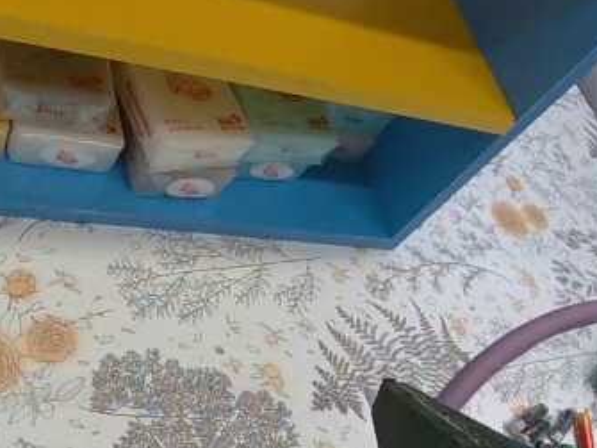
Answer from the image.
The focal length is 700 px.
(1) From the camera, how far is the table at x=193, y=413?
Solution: Approx. 39.4 cm
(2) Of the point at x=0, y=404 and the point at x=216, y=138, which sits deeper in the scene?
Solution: The point at x=216, y=138
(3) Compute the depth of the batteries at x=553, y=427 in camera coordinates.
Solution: Approx. 53.2 cm
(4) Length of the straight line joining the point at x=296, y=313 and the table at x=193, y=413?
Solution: Approx. 11.5 cm
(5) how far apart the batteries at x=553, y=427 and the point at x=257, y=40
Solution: Approx. 35.4 cm
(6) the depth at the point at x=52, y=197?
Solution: Approx. 41.8 cm
